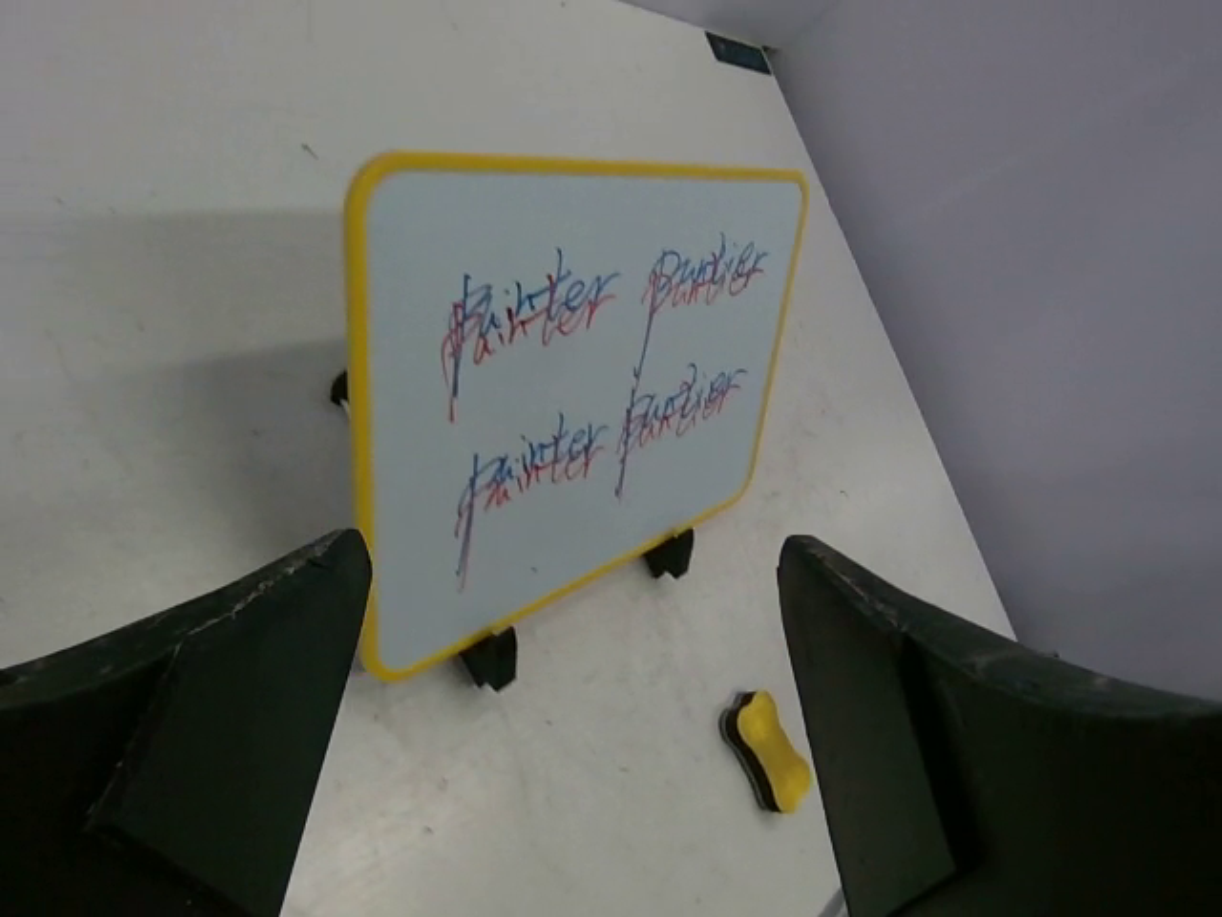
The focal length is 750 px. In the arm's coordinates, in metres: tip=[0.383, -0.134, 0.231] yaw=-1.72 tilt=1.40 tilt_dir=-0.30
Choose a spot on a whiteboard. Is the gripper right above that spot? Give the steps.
Whiteboard: pixel (566, 323)
Where the gripper would land: (234, 688)
Offset right in the image ≈ 0.071 m
Offset up in the image ≈ 0.145 m
Image right, in the arm's axes = (cos(yaw), sin(yaw)) = (cos(-1.72), sin(-1.72)) = (-0.149, -0.989)
Image up, in the arm's axes = (-sin(yaw), cos(yaw)) = (0.989, -0.149)
Move = offset right × image right + offset up × image up = 0.071 × (-0.149, -0.989) + 0.145 × (0.989, -0.149) = (0.133, -0.092) m
Target = tip + move = (0.383, -0.134) + (0.133, -0.092) = (0.516, -0.226) m
Length of the move = √(0.133² + (-0.092)²) = 0.162 m
Lined up (within 0.02 m)? 0.162 ≥ 0.02, so no
